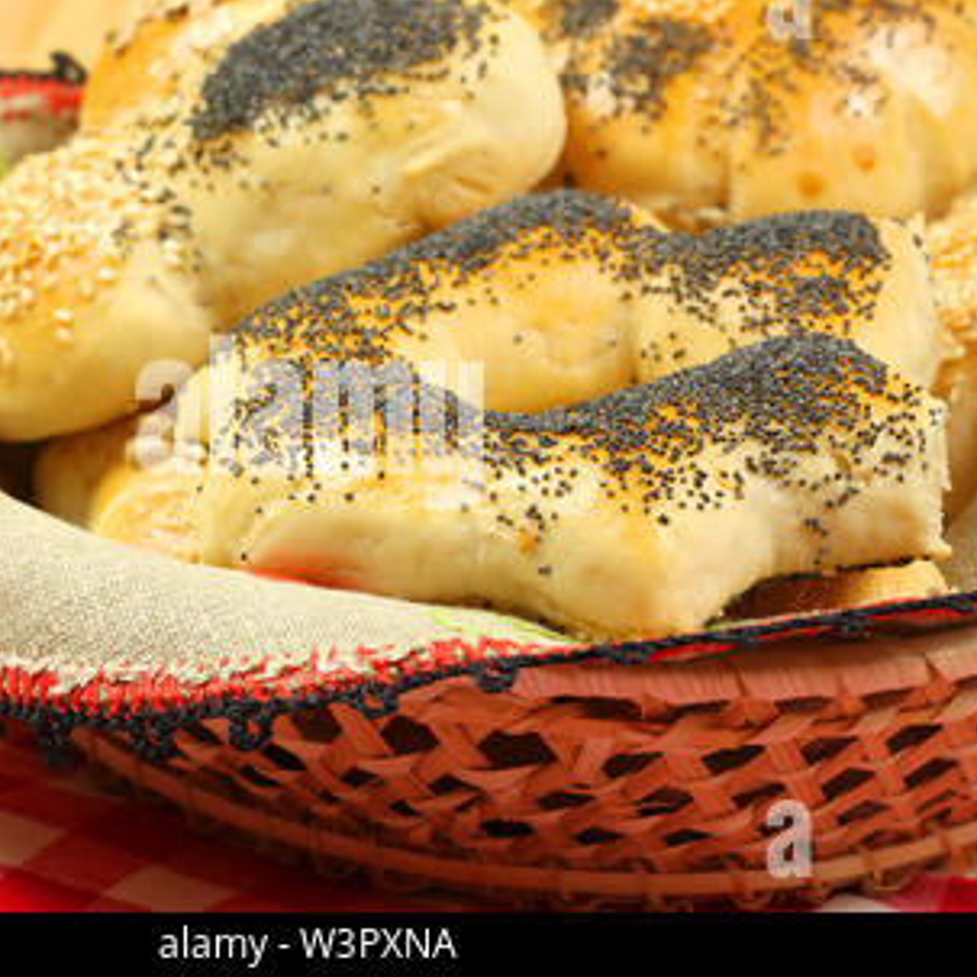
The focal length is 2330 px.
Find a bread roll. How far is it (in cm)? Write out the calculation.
Pixel: (598, 301)
Edges: (236, 327), (927, 275)
Apparent span = √((927 - 236)² + (327 - 275)²) = 693 px
Actual span ≈ 11.0 cm
Distance from the camera = focal length · actual span / apparent span = 2330 · 11.0 / 693 = 37.0 cm
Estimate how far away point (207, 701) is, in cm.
31.1
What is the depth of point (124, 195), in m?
0.399
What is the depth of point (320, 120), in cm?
38.5
